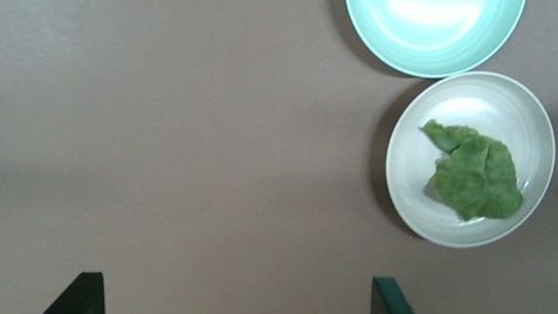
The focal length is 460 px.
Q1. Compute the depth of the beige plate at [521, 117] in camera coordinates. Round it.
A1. About 51 cm.

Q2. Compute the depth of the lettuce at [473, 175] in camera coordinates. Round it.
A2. About 50 cm.

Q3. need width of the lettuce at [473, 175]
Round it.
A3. Best guess: 9 cm.

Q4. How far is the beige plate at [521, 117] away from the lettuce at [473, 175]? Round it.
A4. roughly 9 cm

